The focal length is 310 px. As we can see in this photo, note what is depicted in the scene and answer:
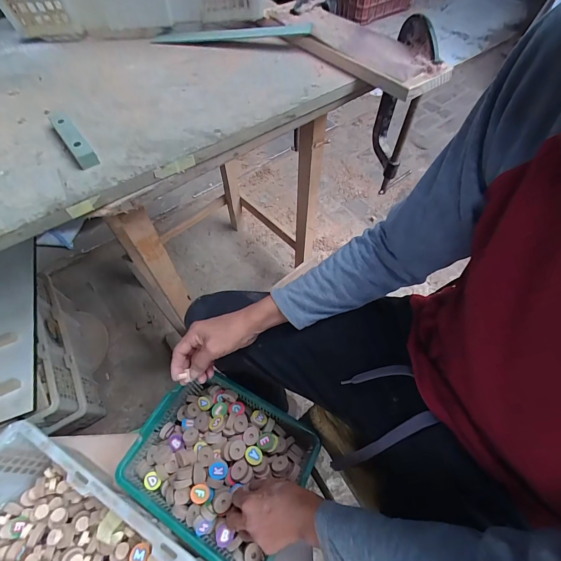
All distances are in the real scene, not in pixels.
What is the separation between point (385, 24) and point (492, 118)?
98.13 inches

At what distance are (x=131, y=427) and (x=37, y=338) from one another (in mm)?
371

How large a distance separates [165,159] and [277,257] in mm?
891

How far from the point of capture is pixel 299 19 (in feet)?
1.749

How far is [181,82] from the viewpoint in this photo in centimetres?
46.4

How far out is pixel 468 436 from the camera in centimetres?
32.0

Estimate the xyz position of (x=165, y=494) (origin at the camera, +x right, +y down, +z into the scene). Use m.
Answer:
(-0.196, 0.366, 0.535)

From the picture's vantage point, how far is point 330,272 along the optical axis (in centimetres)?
45.0

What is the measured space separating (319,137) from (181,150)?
36.8 centimetres

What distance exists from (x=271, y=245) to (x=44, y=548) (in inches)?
40.70

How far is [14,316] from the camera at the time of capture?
2.454 ft

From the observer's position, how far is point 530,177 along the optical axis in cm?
22.4

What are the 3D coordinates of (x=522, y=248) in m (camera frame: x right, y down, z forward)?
(0.179, -0.024, 0.230)

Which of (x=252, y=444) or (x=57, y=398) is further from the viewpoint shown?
(x=57, y=398)

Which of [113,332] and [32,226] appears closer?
[32,226]

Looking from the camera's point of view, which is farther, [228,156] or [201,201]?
[201,201]

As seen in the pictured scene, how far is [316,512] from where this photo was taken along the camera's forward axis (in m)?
0.393

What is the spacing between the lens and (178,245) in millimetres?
1257

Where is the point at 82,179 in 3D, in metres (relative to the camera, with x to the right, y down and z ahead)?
(-0.221, -0.113, 0.350)

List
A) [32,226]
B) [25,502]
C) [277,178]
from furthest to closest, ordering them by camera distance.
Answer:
[277,178]
[25,502]
[32,226]

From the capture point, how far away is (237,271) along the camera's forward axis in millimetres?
1219

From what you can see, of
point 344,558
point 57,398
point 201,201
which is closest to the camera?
point 344,558

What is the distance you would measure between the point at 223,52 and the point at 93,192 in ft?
1.162
